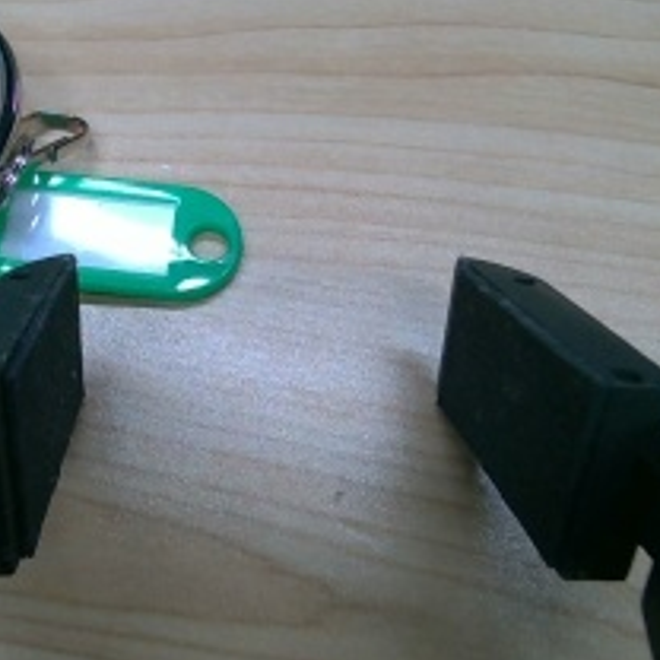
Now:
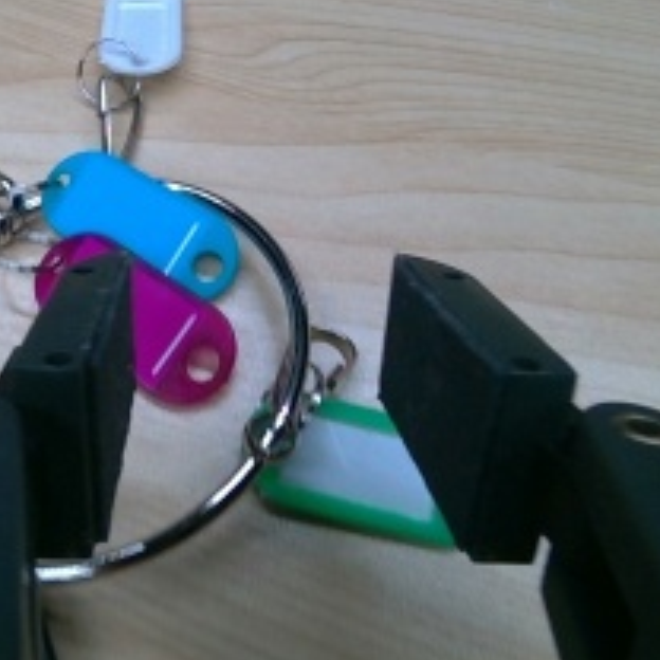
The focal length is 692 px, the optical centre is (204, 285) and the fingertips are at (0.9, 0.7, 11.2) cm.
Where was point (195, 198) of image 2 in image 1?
out of view
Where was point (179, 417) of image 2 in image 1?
out of view
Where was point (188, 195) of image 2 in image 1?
out of view
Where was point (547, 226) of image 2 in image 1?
[299, 5]
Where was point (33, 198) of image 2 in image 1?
out of view
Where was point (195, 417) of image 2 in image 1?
out of view
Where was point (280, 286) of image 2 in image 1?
[2, 72]
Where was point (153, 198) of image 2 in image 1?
out of view
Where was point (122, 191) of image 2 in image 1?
out of view
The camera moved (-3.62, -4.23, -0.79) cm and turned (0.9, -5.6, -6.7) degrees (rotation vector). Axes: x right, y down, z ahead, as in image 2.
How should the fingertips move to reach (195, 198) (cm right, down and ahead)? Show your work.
Match in image 1: out of view, so can't triangulate
Estimated depth ≈ 15.6 cm
Right of the camera = (x − centre x) × depth ÷ focal length = (195 − 204) × 15.6 ÷ 692 = -0.2 cm
Down from the camera = (y − centre y) × depth ÷ focal length = (198 − 285) × 15.6 ÷ 692 = -2.0 cm
From the fingertips = (right, down, depth) − fingertips = (-0.2, -2.0, 15.6) − (0.9, 0.7, 11.2) = (-1.1, -2.7, 4.4) cm
Between the fingers? no
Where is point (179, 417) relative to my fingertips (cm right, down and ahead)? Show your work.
Match in image 1: out of view, so can't triangulate
Estimated depth ≈ 13.8 cm
Right of the camera = (x − centre x) × depth ÷ focal length = (179 − 204) × 13.8 ÷ 692 = -0.5 cm
Down from the camera = (y − centre y) × depth ÷ focal length = (417 − 285) × 13.8 ÷ 692 = 2.6 cm
From the fingertips = (right, down, depth) − fingertips = (-0.5, 2.6, 13.8) − (0.9, 0.7, 11.2) = (-1.4, 1.9, 2.6) cm
Between the fingers? no
